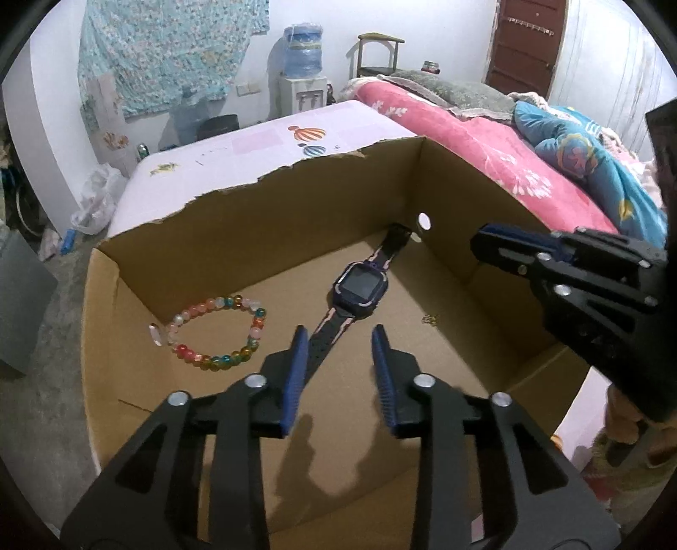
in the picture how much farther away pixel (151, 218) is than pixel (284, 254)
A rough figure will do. Something like 3 inches.
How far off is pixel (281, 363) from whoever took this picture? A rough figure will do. Close to 3 inches.
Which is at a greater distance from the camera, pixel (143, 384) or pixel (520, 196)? It's pixel (520, 196).
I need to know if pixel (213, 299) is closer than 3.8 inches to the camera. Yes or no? no
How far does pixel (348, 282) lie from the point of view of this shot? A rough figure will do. Around 9 inches.
